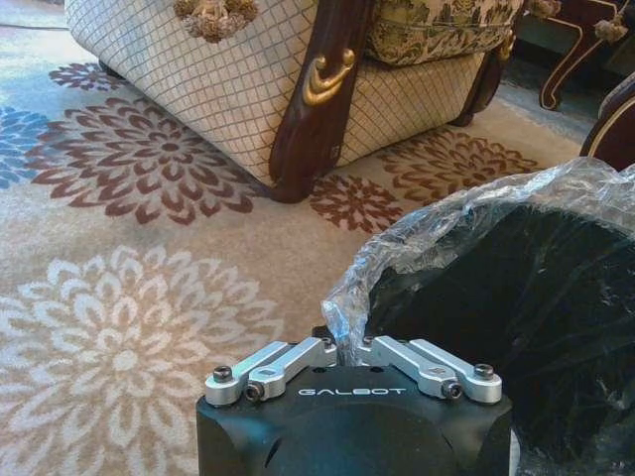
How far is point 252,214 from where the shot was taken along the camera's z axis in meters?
0.797

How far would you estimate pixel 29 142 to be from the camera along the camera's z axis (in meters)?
0.850

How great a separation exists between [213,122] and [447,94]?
2.246 ft

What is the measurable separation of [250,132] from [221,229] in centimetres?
19.1

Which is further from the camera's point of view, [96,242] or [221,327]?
[96,242]

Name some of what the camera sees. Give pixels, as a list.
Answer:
- clear bag (466, 223)

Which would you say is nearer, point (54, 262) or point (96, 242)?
point (54, 262)

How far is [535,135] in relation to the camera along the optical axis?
1.422 meters

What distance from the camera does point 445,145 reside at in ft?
3.985

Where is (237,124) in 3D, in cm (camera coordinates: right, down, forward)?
(-15.6, -22.7, 74.4)

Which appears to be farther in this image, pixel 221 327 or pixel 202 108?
pixel 202 108

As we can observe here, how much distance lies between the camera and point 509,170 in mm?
1169

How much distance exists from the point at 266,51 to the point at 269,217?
12.14 inches

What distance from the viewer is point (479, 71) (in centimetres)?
118.4

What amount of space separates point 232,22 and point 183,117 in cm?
44.8

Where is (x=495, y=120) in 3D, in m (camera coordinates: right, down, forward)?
(0.663, -0.463, 1.463)

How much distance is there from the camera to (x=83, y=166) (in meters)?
0.818

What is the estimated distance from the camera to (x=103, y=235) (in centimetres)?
68.2
